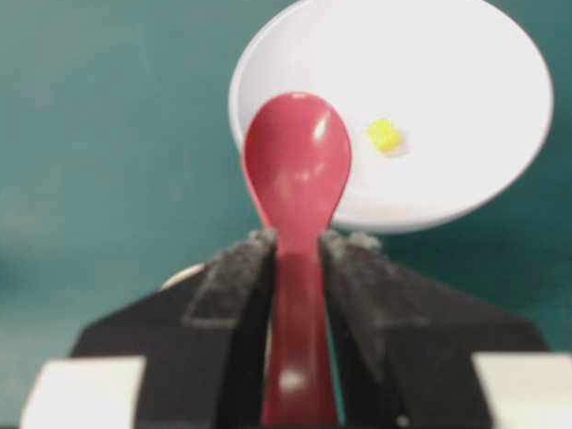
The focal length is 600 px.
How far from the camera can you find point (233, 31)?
0.425 metres

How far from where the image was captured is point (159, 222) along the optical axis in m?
0.355

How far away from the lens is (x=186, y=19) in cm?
43.4

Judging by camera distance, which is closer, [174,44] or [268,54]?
[268,54]

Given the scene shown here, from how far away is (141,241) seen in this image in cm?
35.1

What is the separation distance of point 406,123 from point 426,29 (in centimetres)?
5.4

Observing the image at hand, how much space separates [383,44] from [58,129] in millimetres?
214

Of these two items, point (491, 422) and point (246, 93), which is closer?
point (491, 422)

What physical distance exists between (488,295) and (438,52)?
0.460ft

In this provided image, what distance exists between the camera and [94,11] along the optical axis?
44.2cm

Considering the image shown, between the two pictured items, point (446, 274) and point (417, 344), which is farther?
point (446, 274)

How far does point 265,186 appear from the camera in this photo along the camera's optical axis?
18.2 cm

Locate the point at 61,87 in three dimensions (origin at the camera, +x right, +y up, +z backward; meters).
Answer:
(-0.153, 0.087, -0.411)

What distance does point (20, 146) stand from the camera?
391mm

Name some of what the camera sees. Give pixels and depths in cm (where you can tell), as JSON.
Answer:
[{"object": "yellow block", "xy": [384, 135], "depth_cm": 33.2}, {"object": "spoon", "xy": [297, 170]}]

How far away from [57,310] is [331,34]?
22.1 centimetres

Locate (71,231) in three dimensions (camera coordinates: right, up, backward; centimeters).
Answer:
(-12.8, -1.0, -35.9)

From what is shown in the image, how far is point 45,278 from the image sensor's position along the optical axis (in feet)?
1.133
